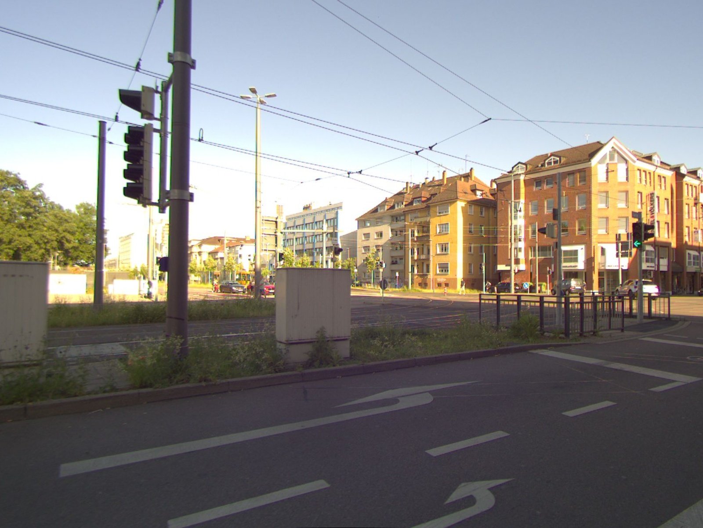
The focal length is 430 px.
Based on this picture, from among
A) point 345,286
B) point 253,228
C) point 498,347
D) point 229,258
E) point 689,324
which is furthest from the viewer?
point 229,258

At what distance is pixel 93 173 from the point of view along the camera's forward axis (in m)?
14.6

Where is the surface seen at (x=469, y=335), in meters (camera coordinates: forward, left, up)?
(8.48, -2.29, -1.33)

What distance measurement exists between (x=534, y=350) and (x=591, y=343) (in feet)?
6.10

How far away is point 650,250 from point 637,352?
61746mm

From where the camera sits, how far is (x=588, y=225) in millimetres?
57586

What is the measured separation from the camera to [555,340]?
8744 mm

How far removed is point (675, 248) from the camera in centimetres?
6498

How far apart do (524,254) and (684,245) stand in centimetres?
2452

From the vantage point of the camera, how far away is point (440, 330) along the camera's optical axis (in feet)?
32.7

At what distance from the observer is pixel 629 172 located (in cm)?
5689

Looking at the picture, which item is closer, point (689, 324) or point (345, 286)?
point (345, 286)

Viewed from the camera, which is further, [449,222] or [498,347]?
[449,222]

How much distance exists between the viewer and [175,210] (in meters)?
5.74

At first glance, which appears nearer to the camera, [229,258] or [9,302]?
[9,302]

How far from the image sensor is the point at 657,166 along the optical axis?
60271 millimetres

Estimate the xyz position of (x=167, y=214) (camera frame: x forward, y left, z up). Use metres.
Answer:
(5.67, 2.42, 0.62)

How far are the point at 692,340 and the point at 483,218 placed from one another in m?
71.3

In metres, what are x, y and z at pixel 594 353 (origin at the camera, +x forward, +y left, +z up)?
(7.54, -4.22, -1.49)

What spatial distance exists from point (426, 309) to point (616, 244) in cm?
4778

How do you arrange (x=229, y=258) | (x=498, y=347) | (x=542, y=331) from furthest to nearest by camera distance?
(x=229, y=258), (x=542, y=331), (x=498, y=347)

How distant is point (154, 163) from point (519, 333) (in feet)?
26.0

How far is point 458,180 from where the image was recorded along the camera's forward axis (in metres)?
78.0
